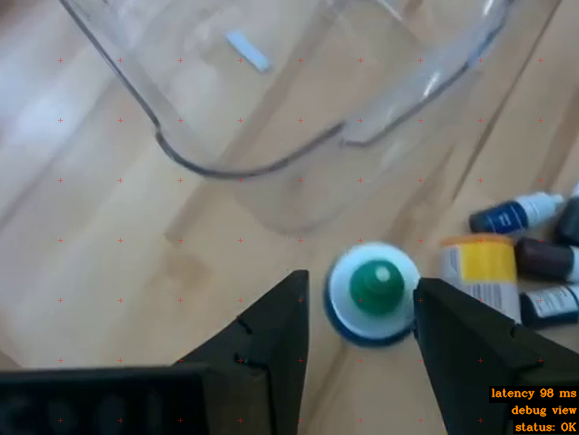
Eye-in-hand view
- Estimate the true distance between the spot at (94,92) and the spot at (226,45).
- 9.1 cm
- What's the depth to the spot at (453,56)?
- 23.6 cm
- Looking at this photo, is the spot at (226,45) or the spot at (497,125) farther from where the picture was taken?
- the spot at (226,45)
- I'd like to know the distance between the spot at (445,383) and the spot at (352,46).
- 22.3 cm
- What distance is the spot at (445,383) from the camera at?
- 8.1 cm
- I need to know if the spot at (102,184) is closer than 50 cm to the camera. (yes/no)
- yes
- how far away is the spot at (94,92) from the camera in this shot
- 26.9 cm
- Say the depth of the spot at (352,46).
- 24.9 cm
